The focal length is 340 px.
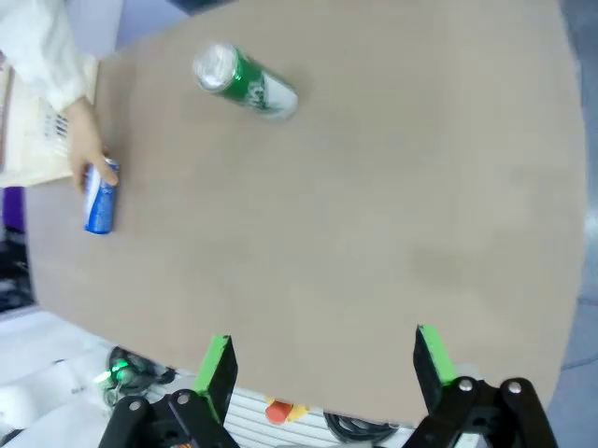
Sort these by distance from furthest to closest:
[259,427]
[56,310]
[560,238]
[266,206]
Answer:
[56,310]
[259,427]
[266,206]
[560,238]

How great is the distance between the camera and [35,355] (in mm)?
1276

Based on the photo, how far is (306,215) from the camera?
0.422 metres

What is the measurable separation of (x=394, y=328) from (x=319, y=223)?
16.0 centimetres

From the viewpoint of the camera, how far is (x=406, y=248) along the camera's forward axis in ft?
1.239

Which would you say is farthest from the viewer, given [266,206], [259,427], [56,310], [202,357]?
[56,310]

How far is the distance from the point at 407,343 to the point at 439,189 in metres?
0.188

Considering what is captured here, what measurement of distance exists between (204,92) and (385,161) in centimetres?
28.6

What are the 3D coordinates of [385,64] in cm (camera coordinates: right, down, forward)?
(10.4, -19.8, 36.4)

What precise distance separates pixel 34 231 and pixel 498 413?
101.6 centimetres

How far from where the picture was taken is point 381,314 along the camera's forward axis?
1.298 ft

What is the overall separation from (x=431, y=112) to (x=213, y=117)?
0.298 meters

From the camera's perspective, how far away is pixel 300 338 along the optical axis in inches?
17.34

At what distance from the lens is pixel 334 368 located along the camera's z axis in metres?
0.425

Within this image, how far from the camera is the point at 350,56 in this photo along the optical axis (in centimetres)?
37.9

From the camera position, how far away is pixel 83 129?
1.473 ft

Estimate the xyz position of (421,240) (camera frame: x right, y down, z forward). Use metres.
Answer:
(0.141, 0.012, 0.371)

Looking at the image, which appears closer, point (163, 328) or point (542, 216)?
point (542, 216)

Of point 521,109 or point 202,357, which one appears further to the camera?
point 202,357

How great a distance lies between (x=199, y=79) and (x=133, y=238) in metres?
0.356

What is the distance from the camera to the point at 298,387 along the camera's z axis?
448 mm

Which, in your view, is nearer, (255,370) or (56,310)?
(255,370)

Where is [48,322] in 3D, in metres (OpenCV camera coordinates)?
(-1.403, 0.522, 1.479)
